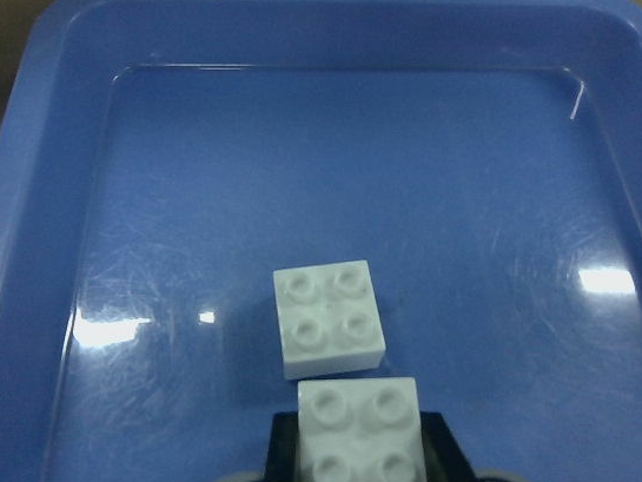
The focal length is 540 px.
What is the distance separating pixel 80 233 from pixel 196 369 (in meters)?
0.071

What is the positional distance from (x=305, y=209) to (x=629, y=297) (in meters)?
0.128

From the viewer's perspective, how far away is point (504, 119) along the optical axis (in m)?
0.246

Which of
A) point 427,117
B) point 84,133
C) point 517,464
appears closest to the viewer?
point 517,464

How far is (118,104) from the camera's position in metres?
0.241

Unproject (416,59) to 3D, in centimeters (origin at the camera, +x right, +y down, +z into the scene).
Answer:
(4.5, -8.5, 25.7)

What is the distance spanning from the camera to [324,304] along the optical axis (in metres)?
0.177

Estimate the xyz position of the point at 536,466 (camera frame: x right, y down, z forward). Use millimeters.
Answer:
(69, 72, 173)

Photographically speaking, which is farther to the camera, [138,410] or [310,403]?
[138,410]

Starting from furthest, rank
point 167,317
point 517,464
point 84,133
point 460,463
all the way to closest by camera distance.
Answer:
point 84,133 → point 167,317 → point 517,464 → point 460,463

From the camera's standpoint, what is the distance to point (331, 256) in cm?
20.8

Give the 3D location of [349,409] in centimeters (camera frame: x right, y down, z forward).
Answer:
(0.8, 4.5, 14.6)

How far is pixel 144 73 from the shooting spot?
25.0 centimetres

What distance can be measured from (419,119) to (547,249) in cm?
7.9

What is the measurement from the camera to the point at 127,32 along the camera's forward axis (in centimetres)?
23.9

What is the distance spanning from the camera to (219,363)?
186 mm

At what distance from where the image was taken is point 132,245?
8.15 inches

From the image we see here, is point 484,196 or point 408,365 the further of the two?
point 484,196

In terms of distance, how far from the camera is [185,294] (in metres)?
0.198

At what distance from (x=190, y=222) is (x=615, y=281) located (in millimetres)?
166

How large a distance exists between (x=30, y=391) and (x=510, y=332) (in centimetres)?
16.2

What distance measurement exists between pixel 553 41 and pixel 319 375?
7.47 inches
